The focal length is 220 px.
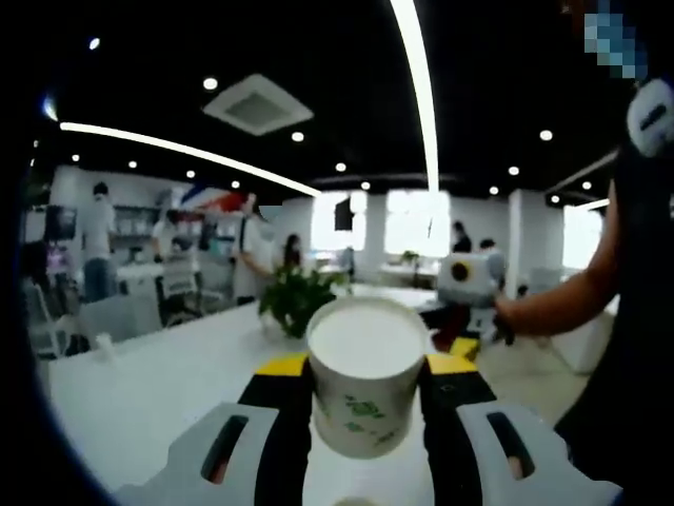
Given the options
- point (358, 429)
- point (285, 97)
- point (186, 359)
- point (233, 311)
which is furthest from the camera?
point (285, 97)

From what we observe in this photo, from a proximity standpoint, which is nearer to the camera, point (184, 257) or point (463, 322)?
point (463, 322)

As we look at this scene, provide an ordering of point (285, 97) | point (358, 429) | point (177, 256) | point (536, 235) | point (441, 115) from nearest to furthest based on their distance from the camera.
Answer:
point (358, 429) < point (285, 97) < point (177, 256) < point (441, 115) < point (536, 235)

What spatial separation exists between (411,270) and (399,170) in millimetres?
2374

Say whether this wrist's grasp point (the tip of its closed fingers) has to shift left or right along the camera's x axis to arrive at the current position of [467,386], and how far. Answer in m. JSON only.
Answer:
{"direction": "right", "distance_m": 0.042}

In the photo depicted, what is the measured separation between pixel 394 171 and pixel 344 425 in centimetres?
503.0

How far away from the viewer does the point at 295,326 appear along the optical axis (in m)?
0.770

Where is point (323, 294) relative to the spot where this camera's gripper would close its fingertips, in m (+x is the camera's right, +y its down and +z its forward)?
(-0.124, 0.077, 0.670)

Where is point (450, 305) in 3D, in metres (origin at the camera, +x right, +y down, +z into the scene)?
(0.121, 0.061, 0.277)

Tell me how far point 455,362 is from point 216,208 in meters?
6.100

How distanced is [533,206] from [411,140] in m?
3.079

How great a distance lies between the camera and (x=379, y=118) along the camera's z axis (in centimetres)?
269.2

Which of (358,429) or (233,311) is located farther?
(233,311)

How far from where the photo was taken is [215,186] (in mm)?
4707

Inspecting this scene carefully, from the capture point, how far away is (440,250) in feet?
17.478

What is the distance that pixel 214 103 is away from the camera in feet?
4.896

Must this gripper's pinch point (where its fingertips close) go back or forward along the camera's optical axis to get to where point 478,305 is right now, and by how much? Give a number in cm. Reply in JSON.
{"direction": "forward", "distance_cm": 12.8}

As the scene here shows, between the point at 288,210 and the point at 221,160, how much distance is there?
369.3cm

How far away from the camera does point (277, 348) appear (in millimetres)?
787

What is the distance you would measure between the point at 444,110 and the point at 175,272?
155.71 inches

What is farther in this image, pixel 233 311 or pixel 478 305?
pixel 233 311

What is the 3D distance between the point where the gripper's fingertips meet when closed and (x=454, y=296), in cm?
19.4

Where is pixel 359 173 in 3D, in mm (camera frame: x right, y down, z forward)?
(13, -1978, 4924)

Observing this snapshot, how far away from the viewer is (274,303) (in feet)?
2.583

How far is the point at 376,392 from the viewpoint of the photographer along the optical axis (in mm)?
75

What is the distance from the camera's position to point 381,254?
583.9 cm

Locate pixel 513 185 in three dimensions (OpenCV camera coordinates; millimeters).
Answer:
(3572, -1716, 4090)
